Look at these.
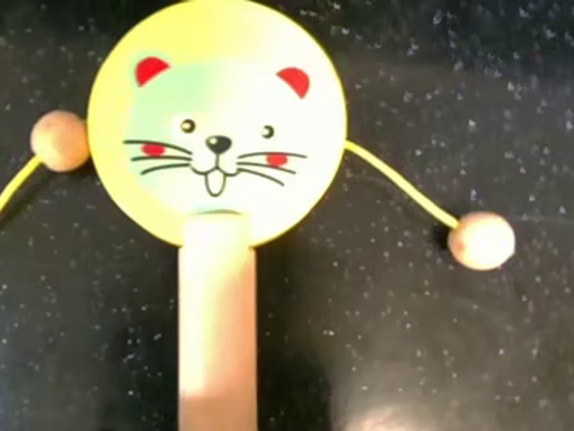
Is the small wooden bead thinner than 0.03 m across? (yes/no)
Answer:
yes
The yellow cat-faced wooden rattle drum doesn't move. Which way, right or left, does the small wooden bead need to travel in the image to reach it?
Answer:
right
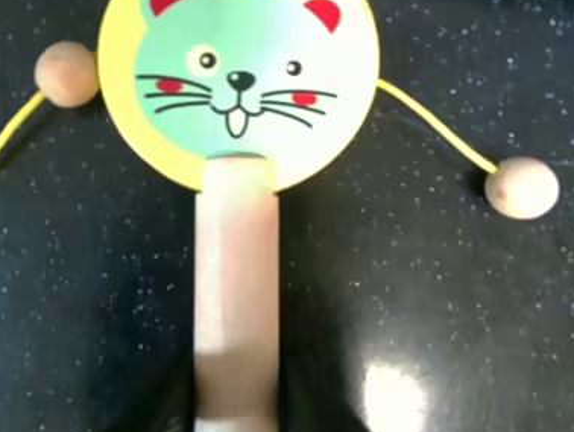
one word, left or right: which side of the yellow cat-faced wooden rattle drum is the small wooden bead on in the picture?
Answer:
left
